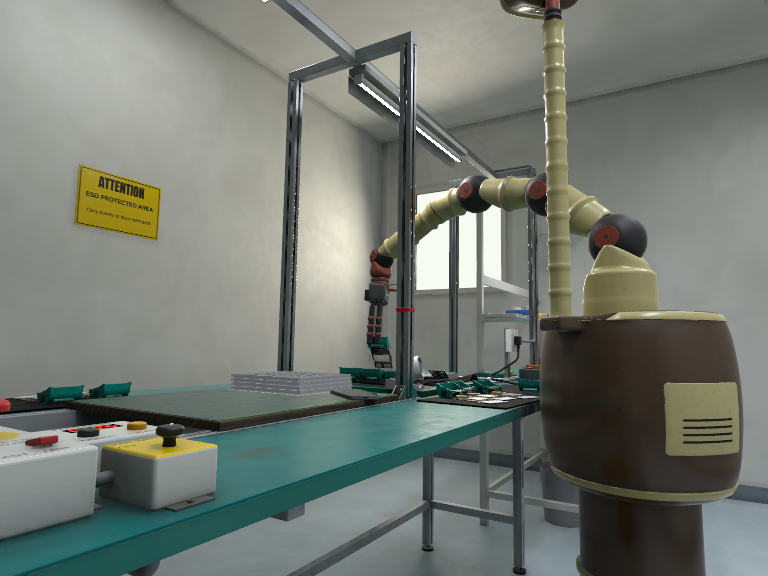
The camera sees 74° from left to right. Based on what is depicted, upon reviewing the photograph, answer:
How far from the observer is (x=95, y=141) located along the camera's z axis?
7.887 feet

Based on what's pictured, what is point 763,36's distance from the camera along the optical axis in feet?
9.78

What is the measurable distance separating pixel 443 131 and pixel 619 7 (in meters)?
1.59

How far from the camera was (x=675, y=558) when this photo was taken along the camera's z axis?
0.98m

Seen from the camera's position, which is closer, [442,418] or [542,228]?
[442,418]

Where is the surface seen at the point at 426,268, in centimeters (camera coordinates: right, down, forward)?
(35.5, -16.3, 428.5)

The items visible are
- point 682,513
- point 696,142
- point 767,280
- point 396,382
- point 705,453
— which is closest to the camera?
point 705,453

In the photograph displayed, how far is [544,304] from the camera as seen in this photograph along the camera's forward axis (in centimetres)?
375.9

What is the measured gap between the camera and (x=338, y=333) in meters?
3.97

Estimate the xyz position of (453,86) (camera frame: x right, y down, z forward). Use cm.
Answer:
(49.0, -142.1, 361.7)

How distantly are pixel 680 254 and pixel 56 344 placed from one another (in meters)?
3.56

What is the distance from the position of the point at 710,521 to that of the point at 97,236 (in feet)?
11.06

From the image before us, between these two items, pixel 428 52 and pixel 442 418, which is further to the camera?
pixel 428 52

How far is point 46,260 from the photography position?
220.0cm

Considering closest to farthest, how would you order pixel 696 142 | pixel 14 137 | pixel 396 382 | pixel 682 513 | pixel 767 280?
pixel 682 513 < pixel 396 382 < pixel 14 137 < pixel 767 280 < pixel 696 142

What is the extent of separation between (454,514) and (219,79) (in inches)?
110.70

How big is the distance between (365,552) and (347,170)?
2.88 meters

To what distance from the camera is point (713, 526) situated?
8.485 ft

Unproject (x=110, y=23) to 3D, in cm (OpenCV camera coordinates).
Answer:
(-132.9, -128.5, 249.1)

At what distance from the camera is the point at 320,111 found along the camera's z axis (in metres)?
3.89

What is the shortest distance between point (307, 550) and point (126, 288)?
58.66 inches

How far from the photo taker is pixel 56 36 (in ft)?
7.46

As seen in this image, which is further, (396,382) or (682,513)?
(396,382)
